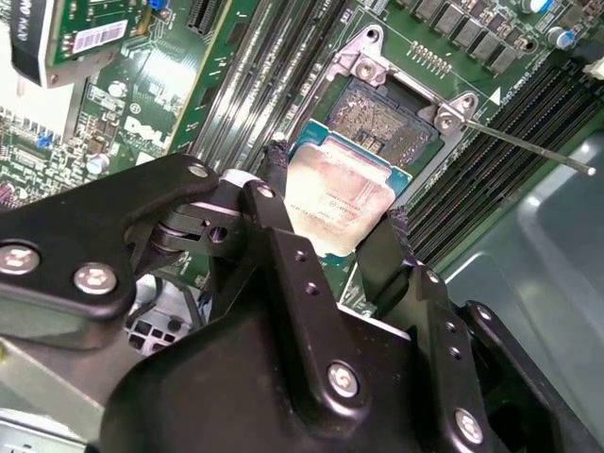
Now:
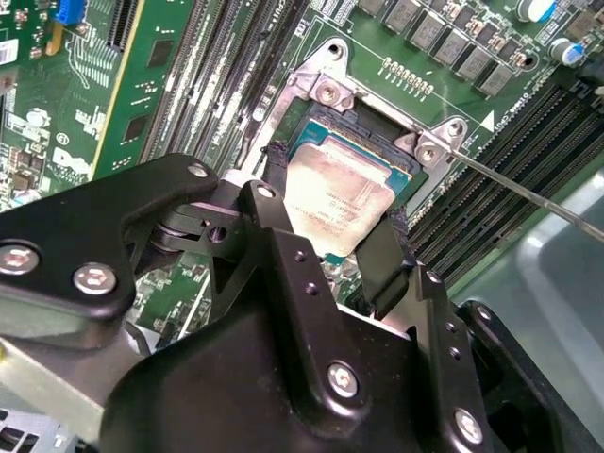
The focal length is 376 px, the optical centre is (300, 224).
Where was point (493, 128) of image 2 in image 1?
[499, 102]
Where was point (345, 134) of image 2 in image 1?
[376, 108]
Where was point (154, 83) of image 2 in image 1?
[225, 59]
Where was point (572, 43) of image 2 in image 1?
[564, 31]
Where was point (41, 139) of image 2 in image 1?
[117, 108]
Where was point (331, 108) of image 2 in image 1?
[367, 83]
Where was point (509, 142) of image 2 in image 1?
[512, 114]
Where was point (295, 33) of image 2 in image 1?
[341, 20]
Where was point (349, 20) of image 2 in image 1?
[385, 9]
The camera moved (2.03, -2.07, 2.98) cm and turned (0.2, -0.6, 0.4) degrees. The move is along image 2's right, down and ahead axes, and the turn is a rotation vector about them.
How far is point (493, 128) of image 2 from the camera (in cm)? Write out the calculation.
Match in image 1: (499, 102)
Lens distortion: small
With the camera's turn undone = (499, 102) rotated by (-0.2, 0.6, -0.4) degrees = (503, 101)
Shift in y = 101 - 128 = -27 px
Pixels from centre = 101 - 224 = -123 px
Depth = (focal length × move down - pixels from centre × move ahead) / shift = (376 × (-2.07) - (-123) × 2.98) / (-27) = (-778.32 - (-366.54)) / (-27) = -411.78 / (-27) = 15.3 cm
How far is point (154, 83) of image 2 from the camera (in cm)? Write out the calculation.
Match in image 1: (225, 59)
Lens distortion: small
With the camera's turn undone = (225, 59) rotated by (-0.2, 0.6, -0.4) degrees = (228, 61)
Shift in x = 228 - 154 = 74 px
Pixels from centre = 228 - 300 = -72 px
Depth = (focal length × move right - pixels from centre × move ahead) / shift = (376 × 2.03 - (-72) × 2.98) / 74 = (763.28 - (-214.56)) / 74 = 977.84 / 74 = 13.2 cm
